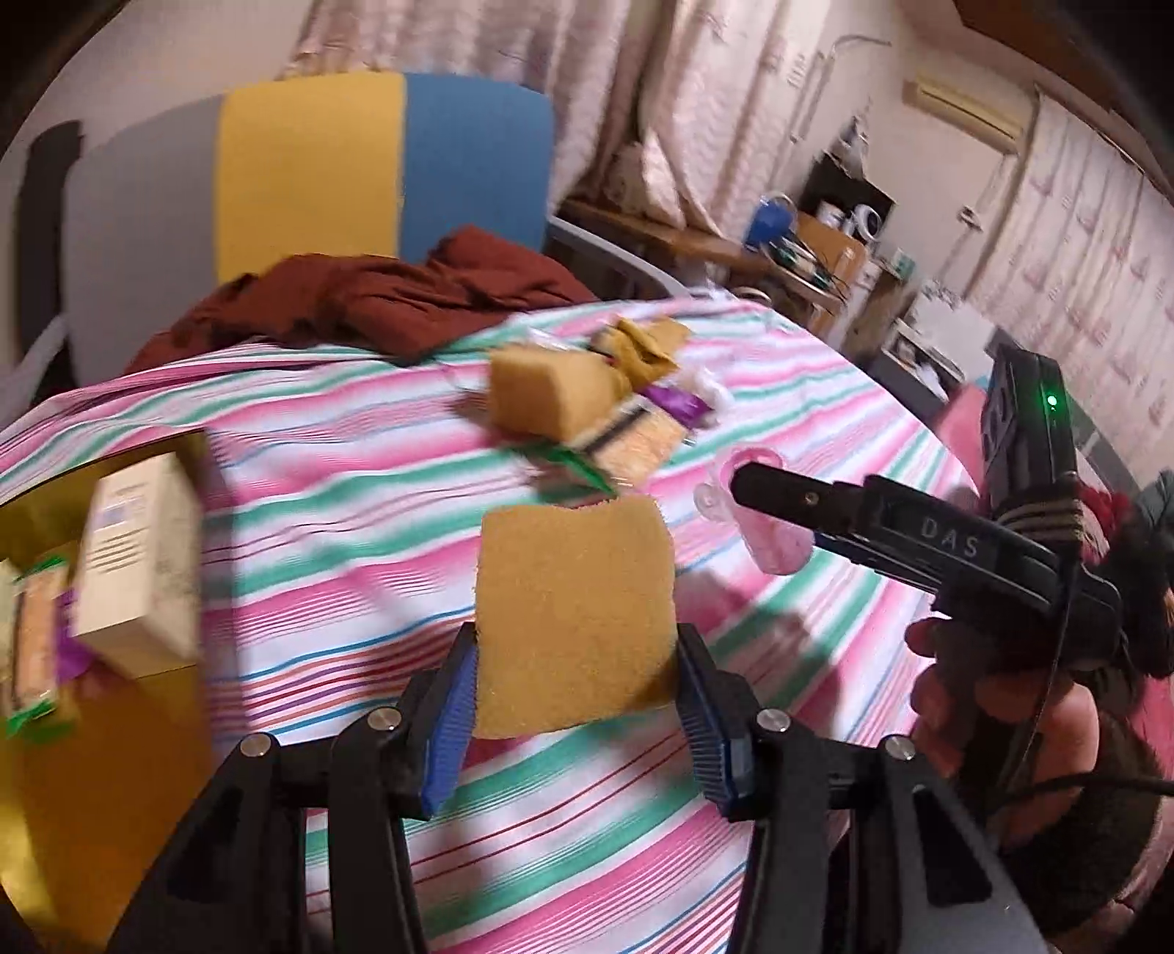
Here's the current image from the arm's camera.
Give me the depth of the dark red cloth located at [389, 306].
Looks like 326 mm.
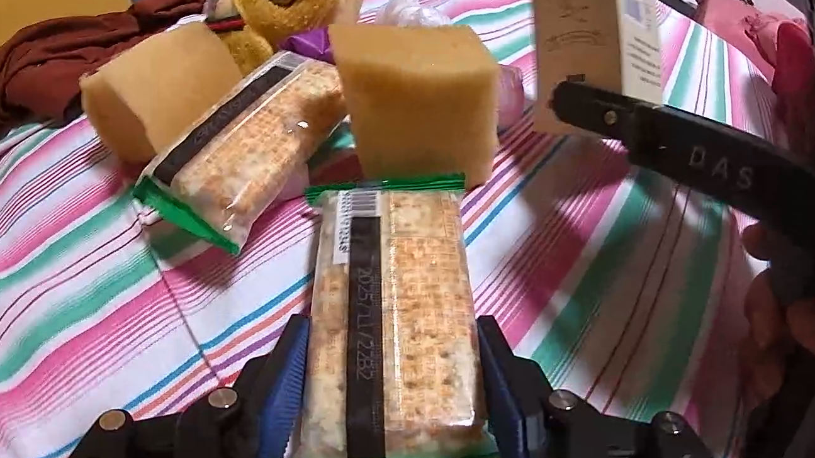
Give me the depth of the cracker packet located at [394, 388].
Looks like 95 mm.
